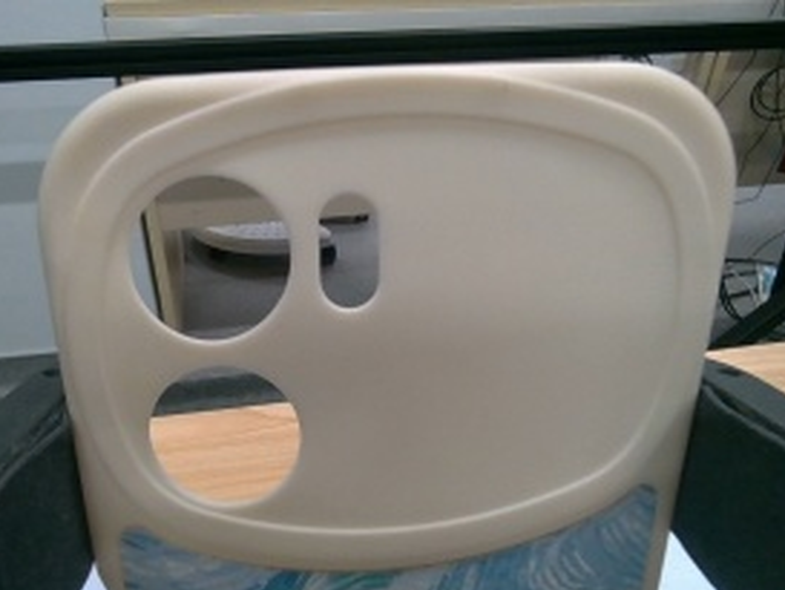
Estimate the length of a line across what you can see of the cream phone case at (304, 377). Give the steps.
Physical span ≈ 7.8 cm
Edge pixels: (64, 377), (700, 377)
Span in pixels = 700 - 64 = 636 px
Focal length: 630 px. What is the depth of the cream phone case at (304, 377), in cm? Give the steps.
Distance = focal length × physical span / span in pixels = 630 × 7.8 / 636 = 7.7 cm
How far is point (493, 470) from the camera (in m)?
0.078
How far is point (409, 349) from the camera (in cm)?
7.3
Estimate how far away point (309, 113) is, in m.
0.064
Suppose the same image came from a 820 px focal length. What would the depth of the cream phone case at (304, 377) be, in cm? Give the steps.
Distance = focal length × physical span / span in pixels = 820 × 7.8 / 636 = 10.1 cm
